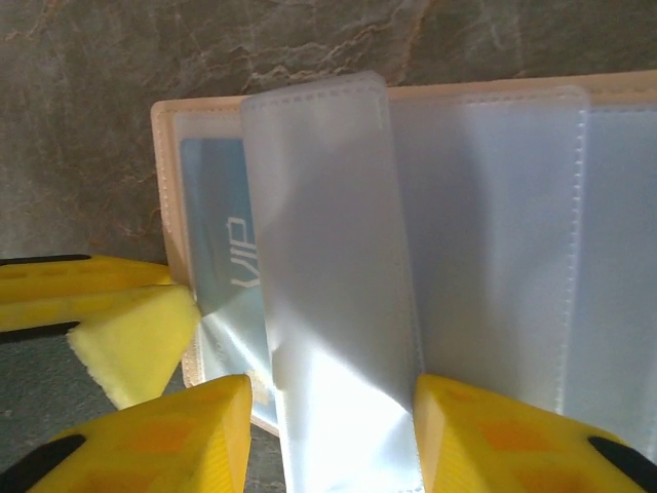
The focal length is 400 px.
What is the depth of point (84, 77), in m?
0.162
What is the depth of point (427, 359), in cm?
9.3
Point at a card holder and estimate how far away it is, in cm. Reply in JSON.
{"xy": [318, 139], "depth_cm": 8.3}
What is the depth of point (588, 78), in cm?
7.2
